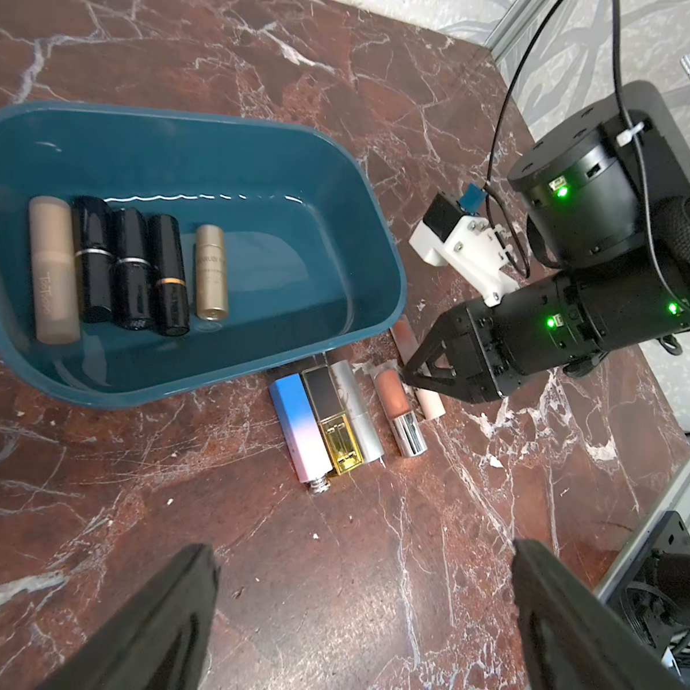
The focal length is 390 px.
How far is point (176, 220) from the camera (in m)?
0.275
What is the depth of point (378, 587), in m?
0.281
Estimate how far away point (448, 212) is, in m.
0.291
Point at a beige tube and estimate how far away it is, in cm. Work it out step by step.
Position in the image: (48, 211)
Opposite edges: (49, 196), (58, 344)
Apparent span = √((58 - 49)² + (344 - 196)²) = 148 px
Physical span ≈ 8.7 cm
Depth = focal length × physical span / apparent span = 390 × 8.7 / 148 = 22.9 cm
